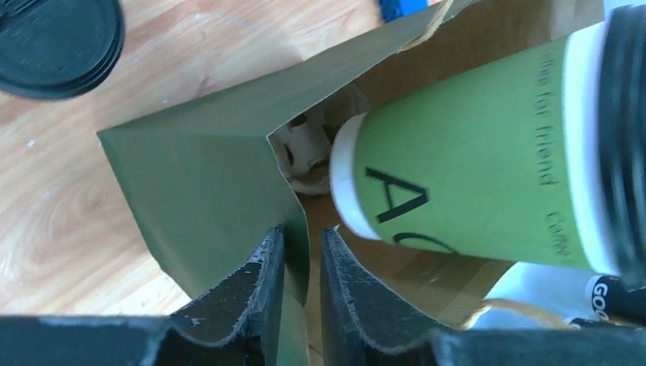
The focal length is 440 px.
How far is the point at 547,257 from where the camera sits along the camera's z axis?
0.146m

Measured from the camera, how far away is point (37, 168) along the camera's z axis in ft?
1.078

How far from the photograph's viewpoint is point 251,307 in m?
0.082

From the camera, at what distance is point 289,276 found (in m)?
0.140

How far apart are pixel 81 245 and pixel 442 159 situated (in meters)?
0.308

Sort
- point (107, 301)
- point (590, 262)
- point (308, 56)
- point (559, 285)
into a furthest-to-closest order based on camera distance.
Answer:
1. point (559, 285)
2. point (308, 56)
3. point (107, 301)
4. point (590, 262)

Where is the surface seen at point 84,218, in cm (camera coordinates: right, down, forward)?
(-19.2, 2.8, 34.6)

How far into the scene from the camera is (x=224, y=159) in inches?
6.27

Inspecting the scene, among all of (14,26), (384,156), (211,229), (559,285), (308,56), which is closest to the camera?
(384,156)

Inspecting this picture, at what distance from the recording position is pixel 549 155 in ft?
0.422

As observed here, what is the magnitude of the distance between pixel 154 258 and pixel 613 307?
0.642m

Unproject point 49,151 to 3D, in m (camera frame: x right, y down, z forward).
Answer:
(-0.212, -0.024, 0.332)

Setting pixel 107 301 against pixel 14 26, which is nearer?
pixel 14 26

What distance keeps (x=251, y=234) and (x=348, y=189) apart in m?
0.047

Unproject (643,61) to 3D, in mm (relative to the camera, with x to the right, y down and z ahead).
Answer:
(85, -32, 119)

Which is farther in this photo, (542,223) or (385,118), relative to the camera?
(385,118)

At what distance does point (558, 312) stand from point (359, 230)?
0.594 metres

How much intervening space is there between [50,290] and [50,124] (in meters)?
0.130

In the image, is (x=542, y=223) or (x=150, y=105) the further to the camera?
(x=150, y=105)

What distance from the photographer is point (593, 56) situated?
126 mm

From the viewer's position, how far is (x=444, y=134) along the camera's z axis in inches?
6.07

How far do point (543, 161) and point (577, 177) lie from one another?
0.010 metres

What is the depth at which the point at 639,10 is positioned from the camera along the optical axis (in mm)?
129
